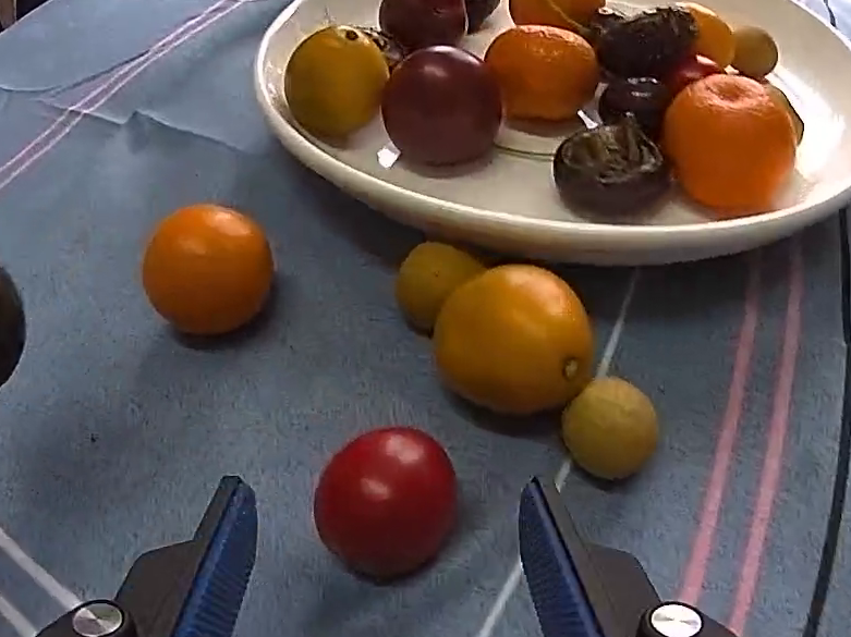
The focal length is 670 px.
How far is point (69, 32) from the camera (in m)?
0.38
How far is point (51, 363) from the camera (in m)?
0.20
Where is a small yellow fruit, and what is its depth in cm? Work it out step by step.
Location: (612, 419)
Opposite edges: (576, 464), (645, 395)
Size in the image = √((645 − 576)² + (464 − 395)²) = 98 px
Physical size ≈ 2.2 cm
Depth = focal length × physical size ÷ size in the image = 670 × 2.2 ÷ 98 = 15.0 cm
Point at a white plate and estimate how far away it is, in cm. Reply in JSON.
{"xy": [842, 124], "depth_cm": 20.6}
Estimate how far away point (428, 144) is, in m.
0.22
